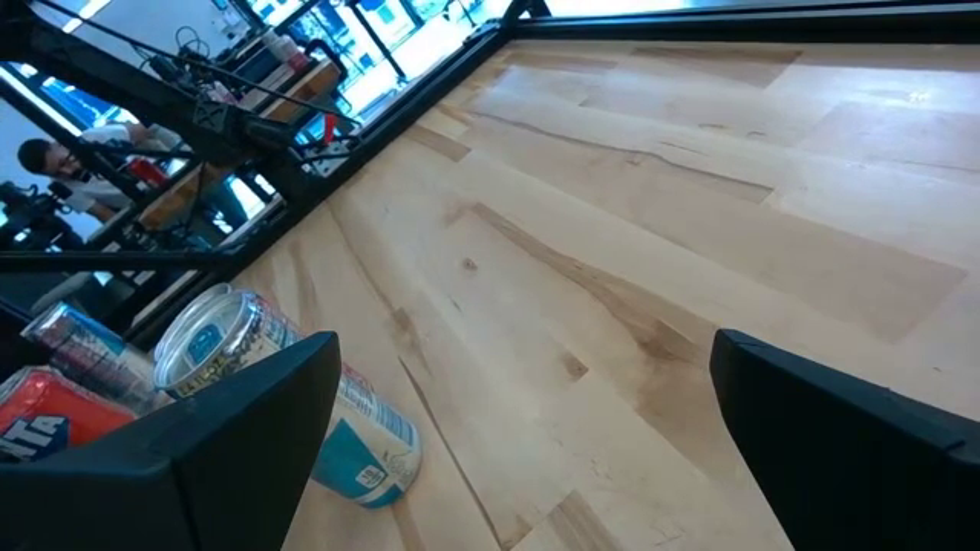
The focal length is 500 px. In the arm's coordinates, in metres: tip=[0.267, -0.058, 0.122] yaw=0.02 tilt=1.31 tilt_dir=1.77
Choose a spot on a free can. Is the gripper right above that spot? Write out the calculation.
Free can: at (236, 331)
Going straight down, the gripper lands: below the picture
Gap right in the picture ≈ -0.135 m
Gap up in the picture ≈ 0.076 m
Picture right, in the arm's axes = (cos(yaw), sin(yaw)) = (cos(0.02), sin(0.02)) = (1.000, 0.020)
Picture up, in the arm's axes = (-sin(yaw), cos(yaw)) = (-0.020, 1.000)
Move = gap right × picture right + gap up × picture up = -0.135 × (1.000, 0.020) + 0.076 × (-0.020, 1.000) = (-0.137, 0.073) m
Target = tip + move = (0.267, -0.058) + (-0.137, 0.073) = (0.130, 0.015) m
Distance to move = √((-0.137)² + 0.073²) = 0.155 m
Lined up (within 0.02 m)? 0.155 ≥ 0.02, so no
